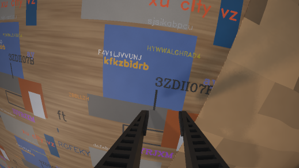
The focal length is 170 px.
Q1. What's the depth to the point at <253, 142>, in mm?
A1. 138 millimeters.

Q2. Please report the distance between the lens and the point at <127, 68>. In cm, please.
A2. 12.9 centimeters.

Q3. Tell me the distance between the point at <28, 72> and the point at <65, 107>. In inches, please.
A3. 2.2 inches.

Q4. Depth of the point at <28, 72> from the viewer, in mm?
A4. 148 millimeters.

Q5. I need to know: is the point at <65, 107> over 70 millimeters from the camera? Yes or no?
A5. Yes.

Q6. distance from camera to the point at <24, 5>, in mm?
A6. 120 millimeters.

